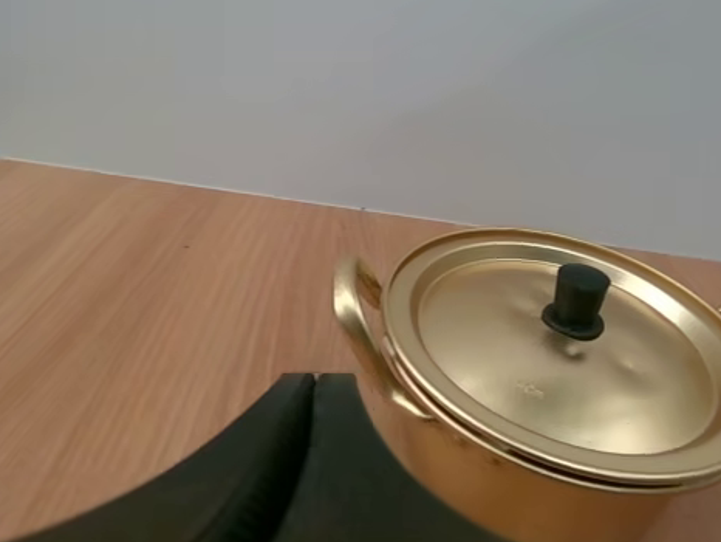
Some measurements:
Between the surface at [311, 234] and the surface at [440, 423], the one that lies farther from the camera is the surface at [311, 234].
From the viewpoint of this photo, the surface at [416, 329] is 265 millimeters away.
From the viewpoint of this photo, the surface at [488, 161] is 469 millimeters away.
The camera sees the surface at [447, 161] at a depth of 471 millimeters.
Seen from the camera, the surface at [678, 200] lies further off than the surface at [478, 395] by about 244 millimeters.
